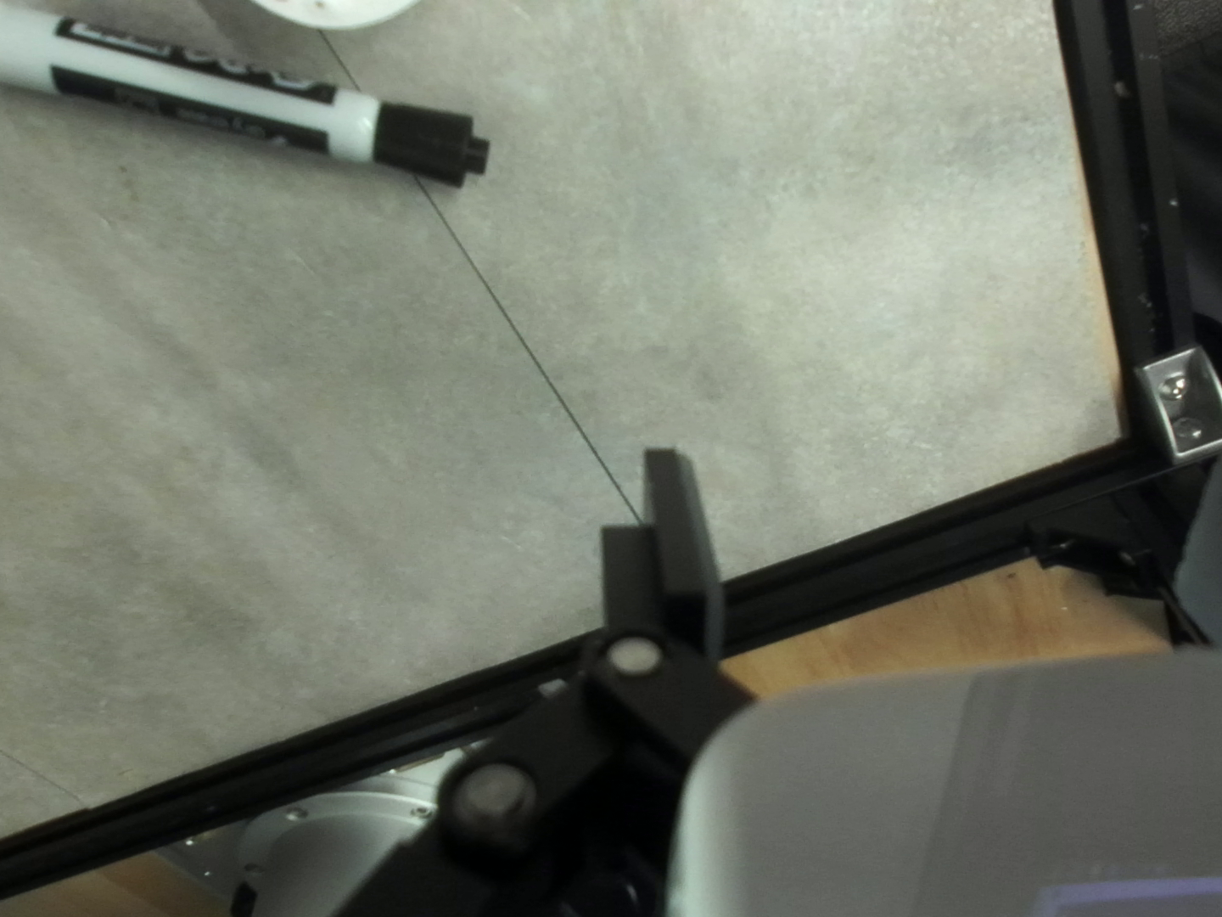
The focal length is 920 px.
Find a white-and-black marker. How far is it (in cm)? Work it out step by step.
Location: (42, 52)
Edges: (216, 128), (233, 62)
Size in pixels = √((233 - 216)² + (128 - 62)²) = 68 px
Physical size ≈ 1.5 cm
Depth = focal length × physical size / size in pixels = 920 × 1.5 / 68 = 20.3 cm
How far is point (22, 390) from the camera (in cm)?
26.6
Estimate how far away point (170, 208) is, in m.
0.237
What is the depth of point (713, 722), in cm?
8.8
